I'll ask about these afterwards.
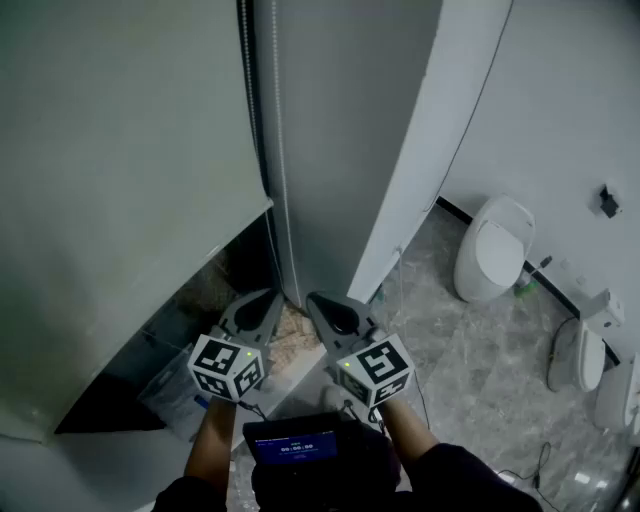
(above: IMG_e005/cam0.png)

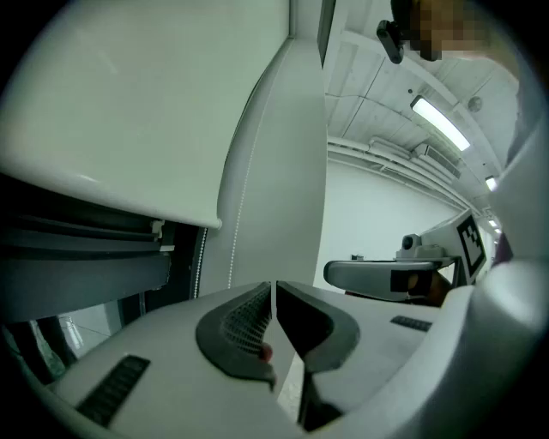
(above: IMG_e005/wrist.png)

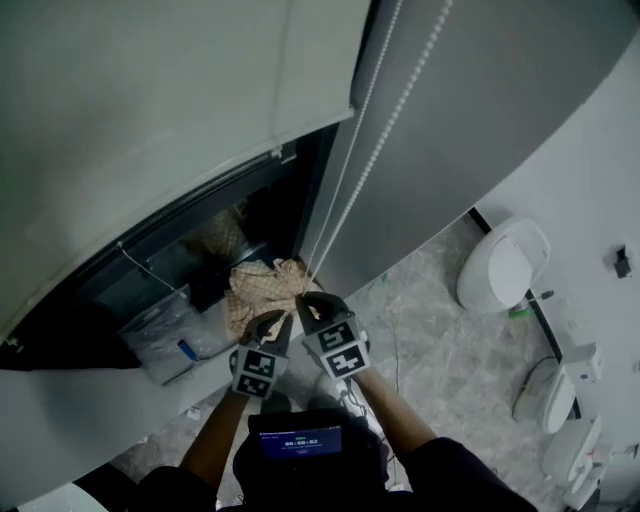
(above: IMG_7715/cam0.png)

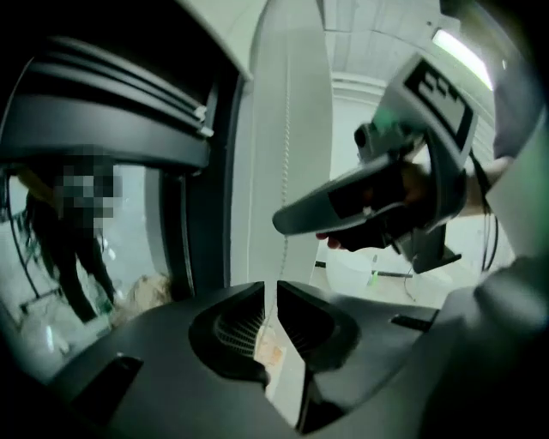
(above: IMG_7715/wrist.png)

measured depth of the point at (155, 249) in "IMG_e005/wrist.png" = 16cm
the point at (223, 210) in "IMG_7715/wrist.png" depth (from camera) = 30cm
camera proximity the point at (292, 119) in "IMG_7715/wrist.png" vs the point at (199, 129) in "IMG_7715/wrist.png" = the point at (199, 129) in "IMG_7715/wrist.png"
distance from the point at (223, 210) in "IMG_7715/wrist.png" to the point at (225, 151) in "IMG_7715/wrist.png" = 14cm
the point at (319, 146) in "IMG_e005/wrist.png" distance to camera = 27cm
